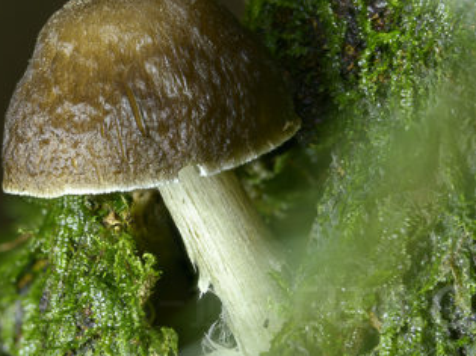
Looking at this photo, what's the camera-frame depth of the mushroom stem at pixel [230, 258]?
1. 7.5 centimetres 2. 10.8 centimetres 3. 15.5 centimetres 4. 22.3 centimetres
3

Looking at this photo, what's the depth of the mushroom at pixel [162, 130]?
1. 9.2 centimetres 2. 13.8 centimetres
2

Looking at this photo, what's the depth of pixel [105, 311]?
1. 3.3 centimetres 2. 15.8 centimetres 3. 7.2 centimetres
2

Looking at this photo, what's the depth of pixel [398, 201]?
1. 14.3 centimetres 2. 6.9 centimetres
1

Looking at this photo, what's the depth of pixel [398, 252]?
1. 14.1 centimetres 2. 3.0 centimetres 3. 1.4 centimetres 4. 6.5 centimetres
1

